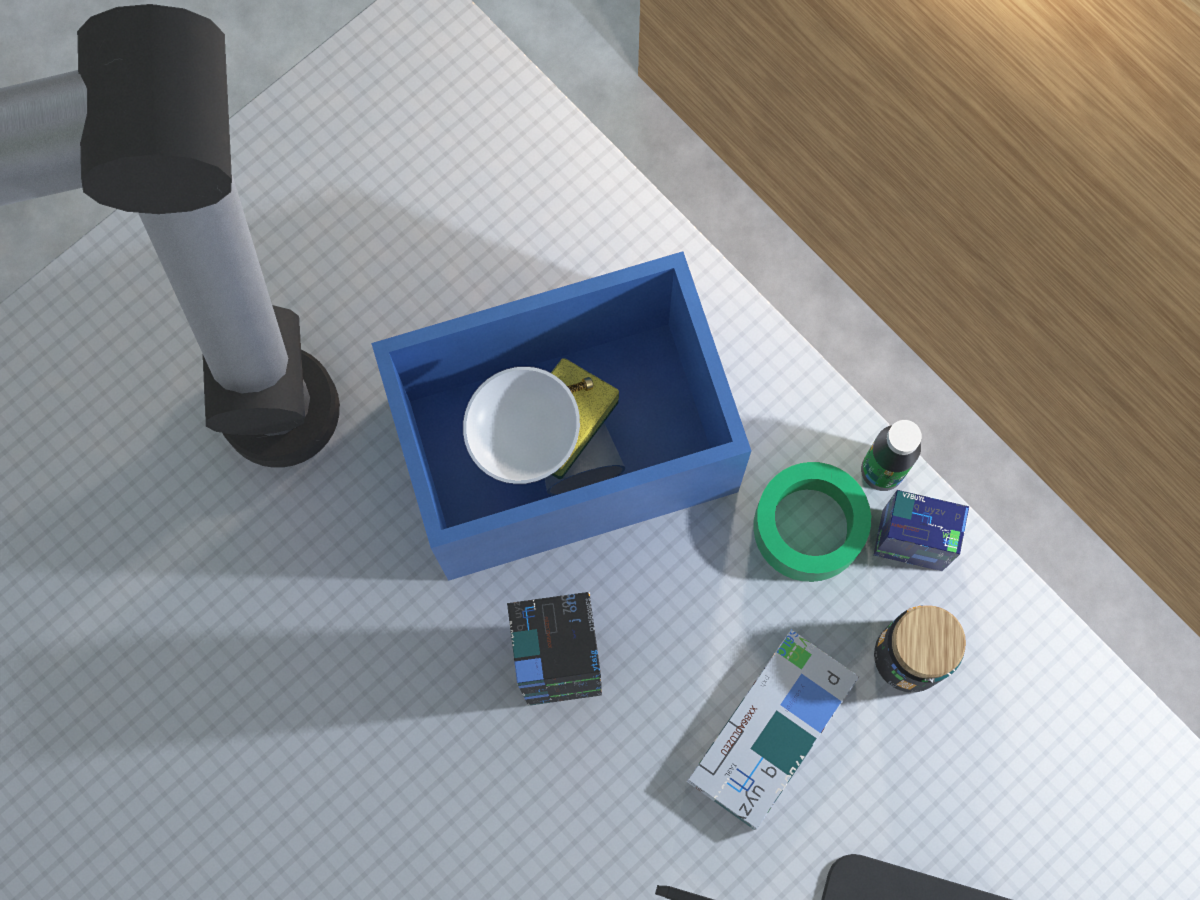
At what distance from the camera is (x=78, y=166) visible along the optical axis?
1.063 metres

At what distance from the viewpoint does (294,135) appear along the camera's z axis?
1816mm

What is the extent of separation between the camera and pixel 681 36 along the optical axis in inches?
94.25

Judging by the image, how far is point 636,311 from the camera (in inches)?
66.42

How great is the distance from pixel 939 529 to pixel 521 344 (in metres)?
0.435

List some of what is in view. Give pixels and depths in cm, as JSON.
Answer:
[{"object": "jar", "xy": [920, 648], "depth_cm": 156.9}]

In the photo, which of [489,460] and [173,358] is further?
[173,358]

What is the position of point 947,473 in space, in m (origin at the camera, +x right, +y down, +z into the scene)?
(0.501, 0.034, 2.492)

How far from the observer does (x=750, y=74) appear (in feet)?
7.527

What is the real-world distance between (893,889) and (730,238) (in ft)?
3.975

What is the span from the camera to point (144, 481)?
172.7 centimetres

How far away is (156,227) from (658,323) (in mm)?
671

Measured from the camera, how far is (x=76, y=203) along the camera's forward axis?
260.4 centimetres

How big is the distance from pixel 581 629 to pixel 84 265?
0.686 metres

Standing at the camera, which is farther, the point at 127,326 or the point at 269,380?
the point at 127,326

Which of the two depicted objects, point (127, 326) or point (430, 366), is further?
point (127, 326)

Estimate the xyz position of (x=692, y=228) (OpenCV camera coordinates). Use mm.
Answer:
(96, -229, 1788)

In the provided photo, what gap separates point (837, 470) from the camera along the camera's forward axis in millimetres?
1675
